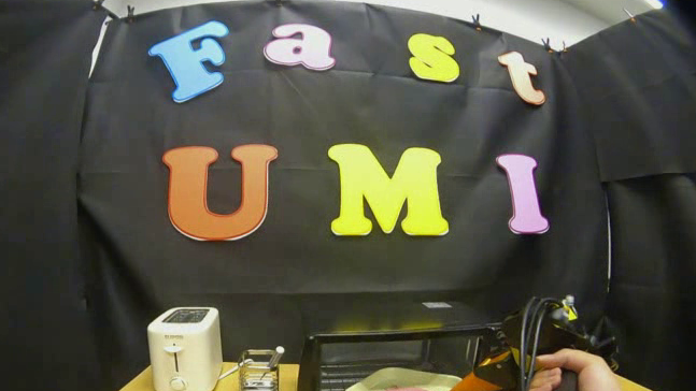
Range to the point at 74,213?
~69.3 cm
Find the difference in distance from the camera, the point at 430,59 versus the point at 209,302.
~37.6 cm
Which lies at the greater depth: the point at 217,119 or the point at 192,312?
the point at 217,119
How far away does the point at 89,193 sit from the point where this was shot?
~75.2 cm
